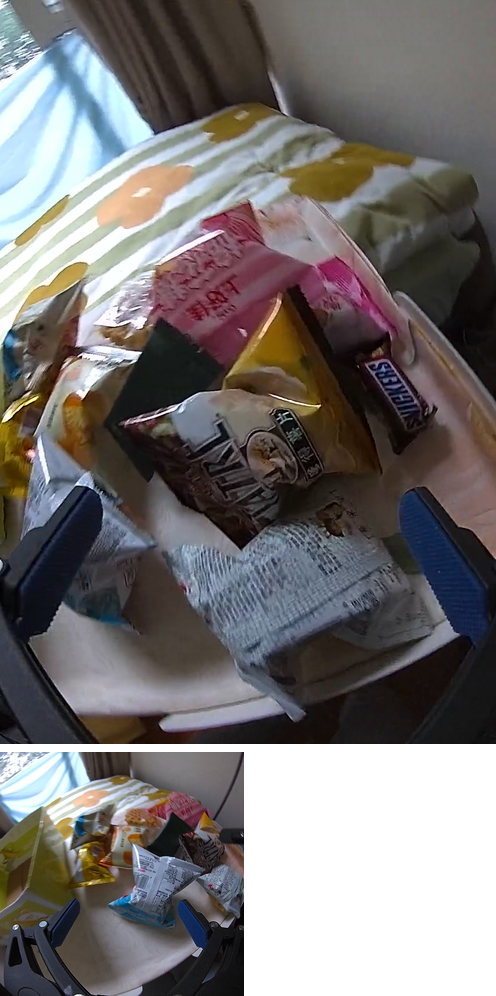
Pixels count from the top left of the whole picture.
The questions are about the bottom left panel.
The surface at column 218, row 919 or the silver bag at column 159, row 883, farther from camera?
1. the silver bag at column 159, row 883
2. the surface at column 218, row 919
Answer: 2.
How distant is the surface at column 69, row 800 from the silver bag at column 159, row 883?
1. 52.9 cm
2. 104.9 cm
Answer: 2.
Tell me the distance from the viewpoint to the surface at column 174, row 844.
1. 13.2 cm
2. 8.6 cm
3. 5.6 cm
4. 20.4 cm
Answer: 4.
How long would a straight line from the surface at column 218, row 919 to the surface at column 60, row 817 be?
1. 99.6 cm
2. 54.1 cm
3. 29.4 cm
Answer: 1.
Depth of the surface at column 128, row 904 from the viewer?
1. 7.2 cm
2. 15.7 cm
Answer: 2.
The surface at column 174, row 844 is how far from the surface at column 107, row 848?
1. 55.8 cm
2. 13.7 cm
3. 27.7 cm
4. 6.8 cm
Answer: 2.
